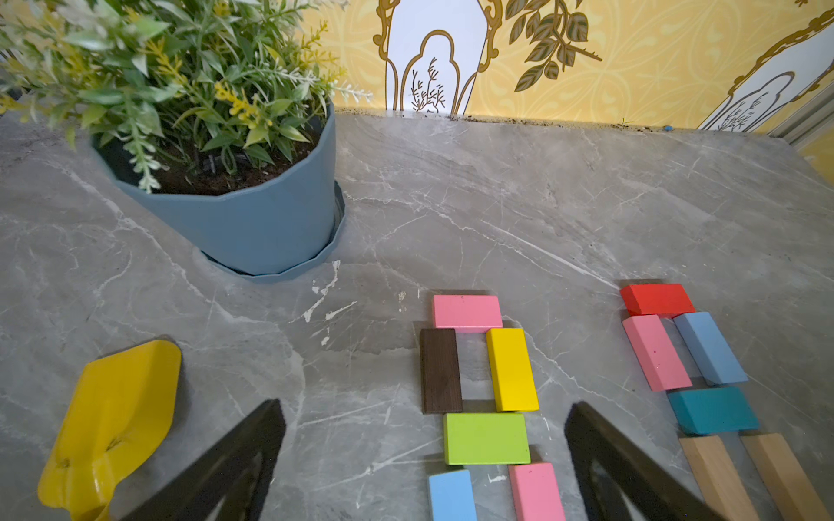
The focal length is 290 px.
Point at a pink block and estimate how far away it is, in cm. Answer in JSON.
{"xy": [467, 311], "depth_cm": 25.8}
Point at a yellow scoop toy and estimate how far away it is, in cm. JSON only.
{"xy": [112, 424], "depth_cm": 17.9}
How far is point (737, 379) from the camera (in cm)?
25.5
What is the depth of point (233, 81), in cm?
15.2
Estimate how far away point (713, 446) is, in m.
0.237
